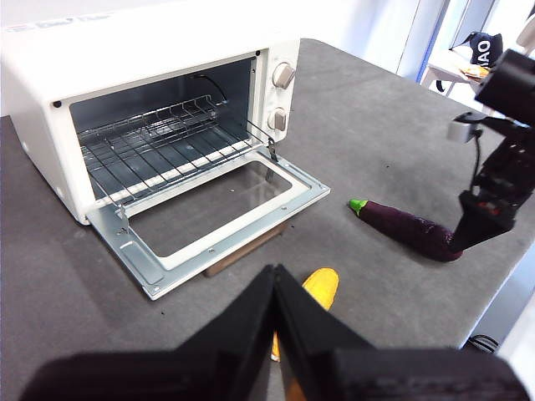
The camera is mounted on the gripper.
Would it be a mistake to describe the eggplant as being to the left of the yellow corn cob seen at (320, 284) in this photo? yes
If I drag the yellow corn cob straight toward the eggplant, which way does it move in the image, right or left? right
